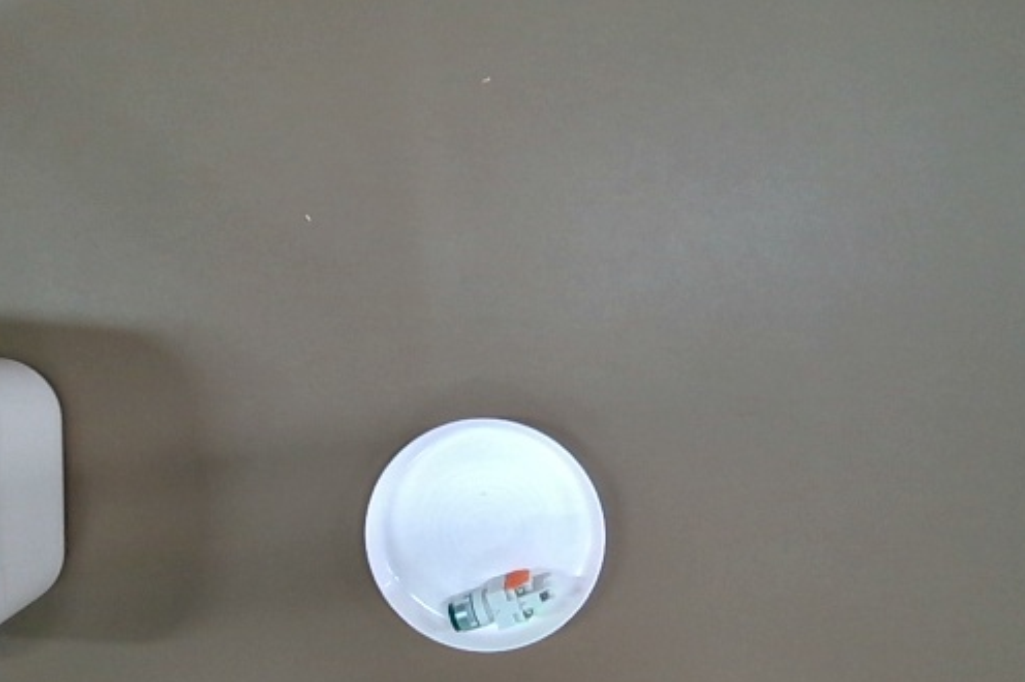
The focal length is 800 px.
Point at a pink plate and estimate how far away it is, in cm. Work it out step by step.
Position in the image: (482, 472)
Edge pixels: (366, 535), (604, 535)
Apparent span = 604 - 366 = 238 px
Physical span ≈ 18.2 cm
Distance = focal length * physical span / apparent span = 800 * 18.2 / 238 = 61.2 cm
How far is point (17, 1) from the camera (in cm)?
58.4
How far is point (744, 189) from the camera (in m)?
0.59
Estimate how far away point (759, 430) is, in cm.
61.3
